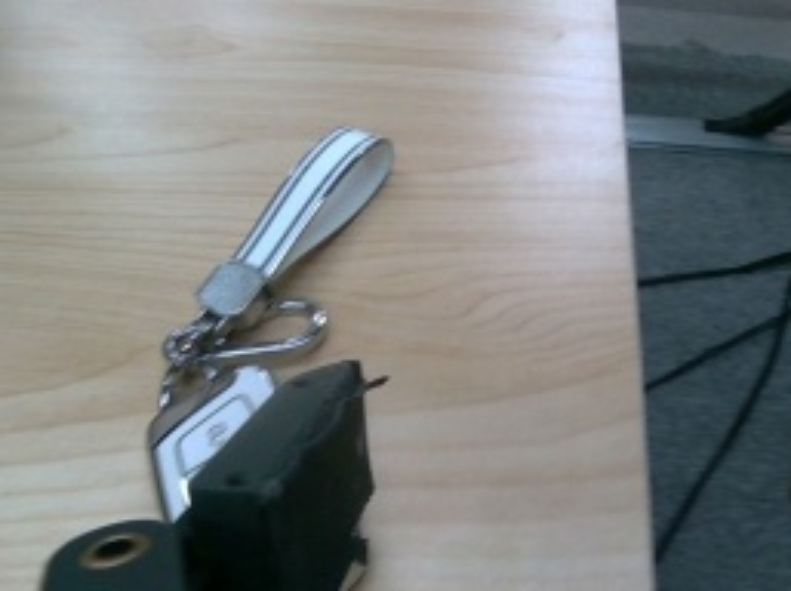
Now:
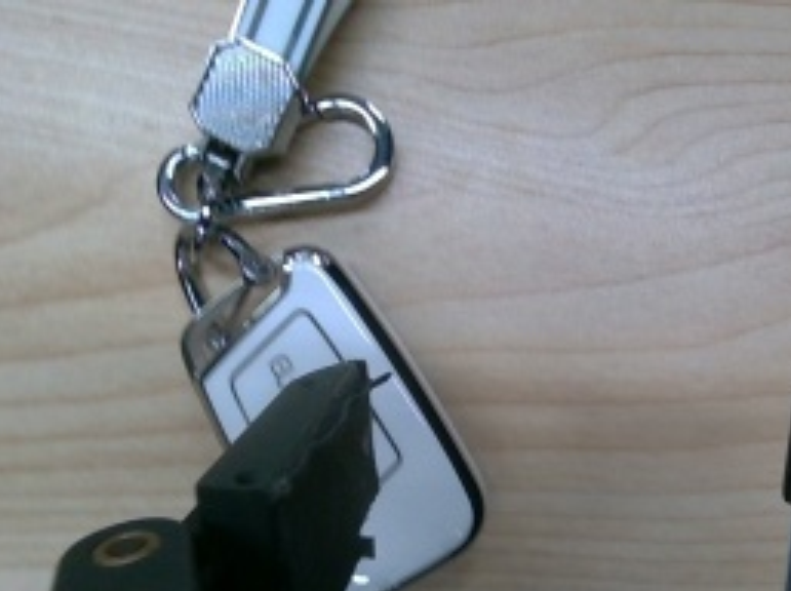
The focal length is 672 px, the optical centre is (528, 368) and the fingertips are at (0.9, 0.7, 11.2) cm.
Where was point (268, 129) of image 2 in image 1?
[244, 303]
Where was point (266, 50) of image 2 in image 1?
[249, 265]
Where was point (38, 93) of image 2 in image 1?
[105, 309]
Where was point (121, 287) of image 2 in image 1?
[119, 413]
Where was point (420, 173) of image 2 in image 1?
[343, 342]
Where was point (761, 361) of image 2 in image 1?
[599, 452]
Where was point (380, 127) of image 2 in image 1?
[320, 312]
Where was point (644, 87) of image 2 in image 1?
[496, 292]
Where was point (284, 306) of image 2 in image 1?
[229, 392]
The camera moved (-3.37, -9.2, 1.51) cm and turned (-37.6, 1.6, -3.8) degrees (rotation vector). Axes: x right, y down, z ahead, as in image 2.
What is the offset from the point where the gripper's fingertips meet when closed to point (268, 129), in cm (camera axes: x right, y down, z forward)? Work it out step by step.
In image 1: (244, 303)
Lens distortion: small
Corrected for the turn = (244, 303) rotated by (37.6, -1.6, 3.8) degrees = (133, -300)
Disparity in y = -300 − 129 = -429 px
Pixels from centre = -300 − 368 = -668 px
Depth = (focal length × move down − pixels from centre × move ahead) / disparity = (672 × (-9.2) − (-668) × 1.51) / (-429) = (-6182.4 − (-1008.68)) / (-429) = -5173.72 / (-429) = 12.1 cm
Right of the camera = (x − centre x) × depth / focal length = (268 − 528) × 12.1 / 672 = -4.7 cm
Down from the camera = (y − centre y) × depth / focal length = (129 − 368) × 12.1 / 672 = -4.3 cm
Offset = (right, down, depth) − fingertips = (-4.7, -4.3, 12.1) − (0.9, 0.7, 11.2) = (-5.6, -5.0, 0.9) cm
Would the fingertips close on that exact spot? no
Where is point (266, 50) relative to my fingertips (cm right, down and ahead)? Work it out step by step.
In image 1: (249, 265)
Lens distortion: small
Corrected for the turn = (249, 265) rotated by (37.6, -1.6, 3.8) degrees = (124, -378)
Disparity in y = -378 − 50 = -428 px
Pixels from centre = -378 − 368 = -746 px
Depth = (focal length × move down − pixels from centre × move ahead) / disparity = (672 × (-9.2) − (-746) × 1.51) / (-428) = (-6182.4 − (-1126.46)) / (-428) = -5055.94 / (-428) = 11.8 cm
Right of the camera = (x − centre x) × depth / focal length = (266 − 528) × 11.8 / 672 = -4.6 cm
Down from the camera = (y − centre y) × depth / focal length = (50 − 368) × 11.8 / 672 = -5.6 cm
Offset = (right, down, depth) − fingertips = (-4.6, -5.6, 11.8) − (0.9, 0.7, 11.2) = (-5.5, -6.3, 0.6) cm
Would the fingertips close on that exact spot? no
